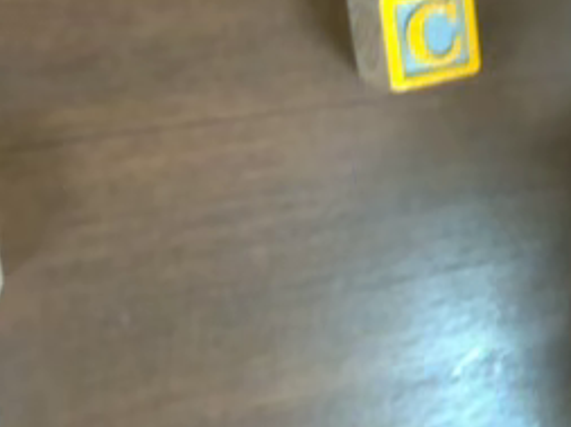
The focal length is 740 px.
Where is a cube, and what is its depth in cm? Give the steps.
Pixel: (414, 12)
Endpoints: (355, 42), (474, 25)
Span in pixels = sqrt((474 - 355)**2 + (42 - 25)**2) = 120 px
Physical span ~ 3.7 cm
Distance from the camera = focal length * physical span / span in pixels = 740 * 3.7 / 120 = 22.8 cm
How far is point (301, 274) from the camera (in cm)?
25.7
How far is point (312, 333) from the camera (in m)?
0.264
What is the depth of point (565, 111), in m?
0.275
